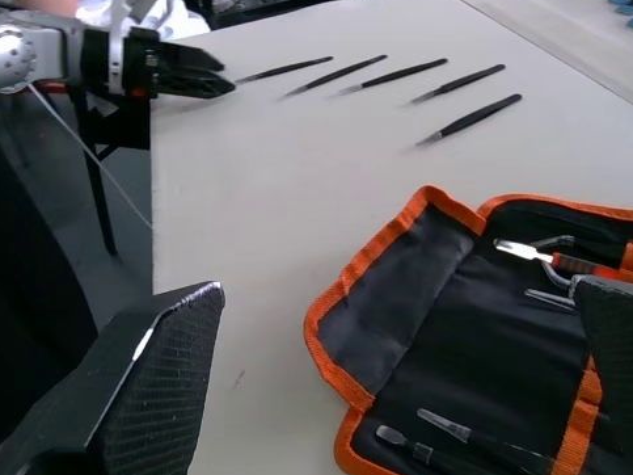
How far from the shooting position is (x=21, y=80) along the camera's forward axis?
1.483 feet

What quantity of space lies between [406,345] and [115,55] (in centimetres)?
39.0

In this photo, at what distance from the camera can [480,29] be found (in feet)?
1.725

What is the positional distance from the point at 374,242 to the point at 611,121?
22.1 centimetres

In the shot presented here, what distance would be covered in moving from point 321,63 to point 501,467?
0.431 metres

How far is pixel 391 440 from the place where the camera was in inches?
8.66

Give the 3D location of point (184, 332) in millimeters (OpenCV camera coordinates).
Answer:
(-21, 15, 82)

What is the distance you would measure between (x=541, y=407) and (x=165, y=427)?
195 millimetres

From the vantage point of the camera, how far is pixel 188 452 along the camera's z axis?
8.1 cm

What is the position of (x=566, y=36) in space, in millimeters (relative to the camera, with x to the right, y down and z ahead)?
(243, -195, 487)

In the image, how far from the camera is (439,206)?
1.040ft

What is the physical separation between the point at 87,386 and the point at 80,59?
0.490 metres

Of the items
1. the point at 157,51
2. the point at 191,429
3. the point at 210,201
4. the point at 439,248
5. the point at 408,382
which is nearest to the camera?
the point at 191,429

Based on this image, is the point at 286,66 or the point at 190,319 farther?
the point at 286,66

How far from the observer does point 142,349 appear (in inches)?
2.70

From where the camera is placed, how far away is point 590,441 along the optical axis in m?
0.202

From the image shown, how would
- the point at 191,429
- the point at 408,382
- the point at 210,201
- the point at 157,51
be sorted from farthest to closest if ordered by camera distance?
1. the point at 157,51
2. the point at 210,201
3. the point at 408,382
4. the point at 191,429

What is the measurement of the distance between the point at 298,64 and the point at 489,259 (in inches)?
12.81

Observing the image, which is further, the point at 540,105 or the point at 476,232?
the point at 540,105

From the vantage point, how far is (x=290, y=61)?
1.772ft

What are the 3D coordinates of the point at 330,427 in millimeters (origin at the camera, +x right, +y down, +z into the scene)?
(7, 84, 225)

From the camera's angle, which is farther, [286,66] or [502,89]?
[286,66]

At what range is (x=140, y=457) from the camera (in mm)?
65
